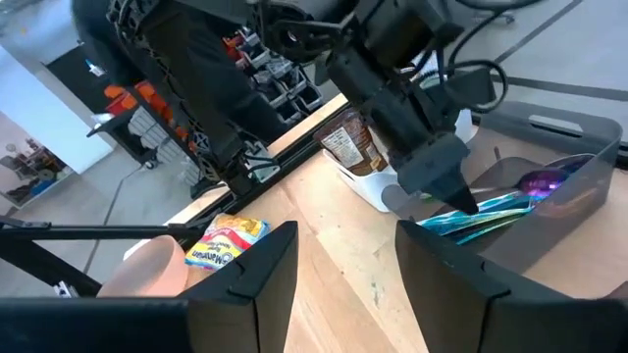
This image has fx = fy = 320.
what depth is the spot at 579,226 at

30.8 centimeters

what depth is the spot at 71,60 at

377.5 centimeters

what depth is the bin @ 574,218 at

30.2 centimeters

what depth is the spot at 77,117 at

448.8 centimeters

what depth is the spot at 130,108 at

246.5 centimeters

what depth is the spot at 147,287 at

57.6 centimeters

